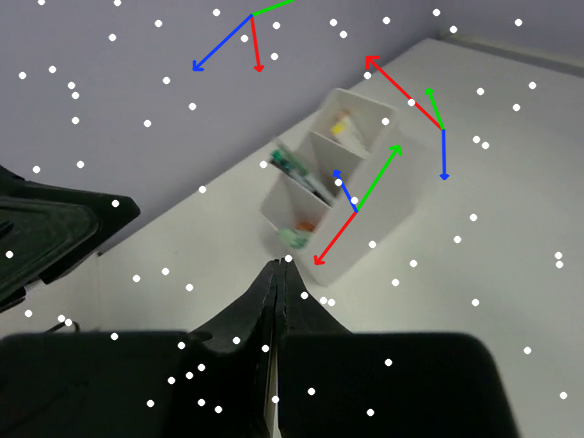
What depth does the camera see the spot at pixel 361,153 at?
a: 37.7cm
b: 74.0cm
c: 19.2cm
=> a
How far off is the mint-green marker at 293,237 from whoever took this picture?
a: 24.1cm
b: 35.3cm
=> b
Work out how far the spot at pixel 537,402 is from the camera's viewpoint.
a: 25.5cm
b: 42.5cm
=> a
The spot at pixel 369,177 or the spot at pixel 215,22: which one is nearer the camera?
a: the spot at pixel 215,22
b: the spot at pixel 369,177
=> b
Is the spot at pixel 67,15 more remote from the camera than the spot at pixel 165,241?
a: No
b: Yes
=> a
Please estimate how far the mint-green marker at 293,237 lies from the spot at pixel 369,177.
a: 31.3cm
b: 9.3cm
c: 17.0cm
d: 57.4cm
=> b
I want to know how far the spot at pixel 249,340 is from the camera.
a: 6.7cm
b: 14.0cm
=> a
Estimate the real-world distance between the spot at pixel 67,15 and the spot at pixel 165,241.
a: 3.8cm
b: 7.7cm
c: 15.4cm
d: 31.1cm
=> d
